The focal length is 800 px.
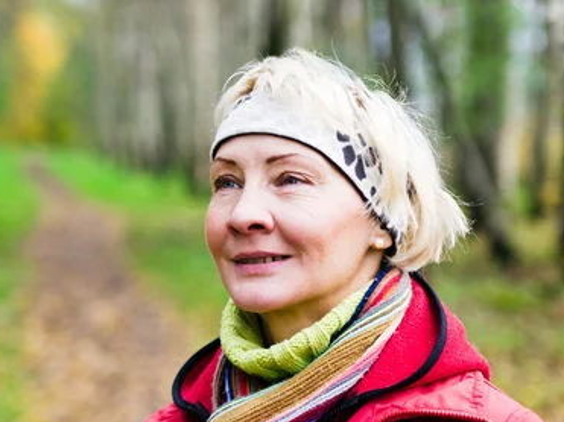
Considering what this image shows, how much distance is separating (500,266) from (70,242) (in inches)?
356

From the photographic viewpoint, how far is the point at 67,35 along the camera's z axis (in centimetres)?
5522

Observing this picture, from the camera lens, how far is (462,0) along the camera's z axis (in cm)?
1235

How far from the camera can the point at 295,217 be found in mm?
1732

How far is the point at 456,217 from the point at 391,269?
243 millimetres

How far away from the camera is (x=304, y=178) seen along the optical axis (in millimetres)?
1753

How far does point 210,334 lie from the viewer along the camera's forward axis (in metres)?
9.27

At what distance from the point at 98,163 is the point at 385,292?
4909 centimetres

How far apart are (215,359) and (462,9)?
36.4 ft

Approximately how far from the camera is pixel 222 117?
204 cm

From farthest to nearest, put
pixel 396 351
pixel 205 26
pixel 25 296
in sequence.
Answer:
pixel 205 26, pixel 25 296, pixel 396 351

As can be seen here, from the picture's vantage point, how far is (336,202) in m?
1.76

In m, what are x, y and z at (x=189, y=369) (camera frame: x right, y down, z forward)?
(-0.24, 0.42, 2.12)

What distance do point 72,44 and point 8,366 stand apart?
168 ft

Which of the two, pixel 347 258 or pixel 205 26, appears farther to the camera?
pixel 205 26

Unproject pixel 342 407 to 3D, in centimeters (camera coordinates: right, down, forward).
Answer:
(13, 41, 167)

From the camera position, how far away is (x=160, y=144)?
31.4 meters

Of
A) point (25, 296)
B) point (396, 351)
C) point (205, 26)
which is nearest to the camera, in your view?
point (396, 351)

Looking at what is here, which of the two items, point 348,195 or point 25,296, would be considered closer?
point 348,195

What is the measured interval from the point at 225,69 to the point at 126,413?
25.5 metres

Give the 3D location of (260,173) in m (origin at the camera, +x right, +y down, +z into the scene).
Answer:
(-0.05, -0.08, 1.78)

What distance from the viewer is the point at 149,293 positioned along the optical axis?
1183 cm

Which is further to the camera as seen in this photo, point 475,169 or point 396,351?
point 475,169
